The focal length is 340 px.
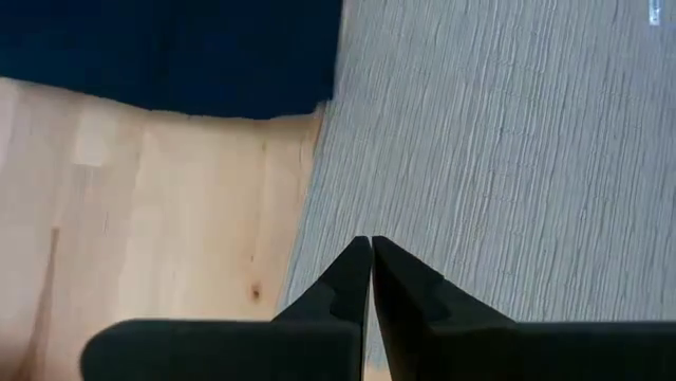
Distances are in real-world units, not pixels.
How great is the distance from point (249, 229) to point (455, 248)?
0.512ft

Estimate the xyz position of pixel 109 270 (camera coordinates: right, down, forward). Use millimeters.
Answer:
(-160, 53, 234)

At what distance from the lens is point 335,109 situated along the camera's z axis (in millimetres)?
264

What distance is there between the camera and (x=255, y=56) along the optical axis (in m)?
0.260

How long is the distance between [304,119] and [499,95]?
0.161 metres

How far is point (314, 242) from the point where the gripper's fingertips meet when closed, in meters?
0.146

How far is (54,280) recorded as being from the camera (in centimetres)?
23.0

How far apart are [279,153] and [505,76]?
0.646 ft

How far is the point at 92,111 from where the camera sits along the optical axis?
24.4cm

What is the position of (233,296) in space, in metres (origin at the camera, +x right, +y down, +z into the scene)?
(-0.076, 0.073, 0.242)

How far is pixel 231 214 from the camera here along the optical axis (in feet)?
0.811

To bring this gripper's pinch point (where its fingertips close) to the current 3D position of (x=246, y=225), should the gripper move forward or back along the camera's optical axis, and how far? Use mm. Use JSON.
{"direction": "forward", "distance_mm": 138}

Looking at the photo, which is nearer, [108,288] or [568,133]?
[108,288]

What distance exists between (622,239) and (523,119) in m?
0.129

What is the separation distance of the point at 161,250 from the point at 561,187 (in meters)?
0.313

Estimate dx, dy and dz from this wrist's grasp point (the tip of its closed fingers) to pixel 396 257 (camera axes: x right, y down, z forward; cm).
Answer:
(0.4, -0.2, -2.0)

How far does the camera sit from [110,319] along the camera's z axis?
0.758 ft

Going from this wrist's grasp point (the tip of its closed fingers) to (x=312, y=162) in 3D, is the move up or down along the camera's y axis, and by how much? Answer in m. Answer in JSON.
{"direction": "up", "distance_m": 0.043}

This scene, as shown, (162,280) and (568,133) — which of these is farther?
(568,133)

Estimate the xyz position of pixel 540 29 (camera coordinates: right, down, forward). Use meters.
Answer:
(0.171, -0.141, 0.290)

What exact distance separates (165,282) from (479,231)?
0.770 feet

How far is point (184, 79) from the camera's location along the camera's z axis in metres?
0.252

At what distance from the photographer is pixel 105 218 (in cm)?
23.8

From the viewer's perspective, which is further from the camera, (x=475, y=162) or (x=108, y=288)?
(x=475, y=162)

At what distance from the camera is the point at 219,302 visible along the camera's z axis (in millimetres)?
240
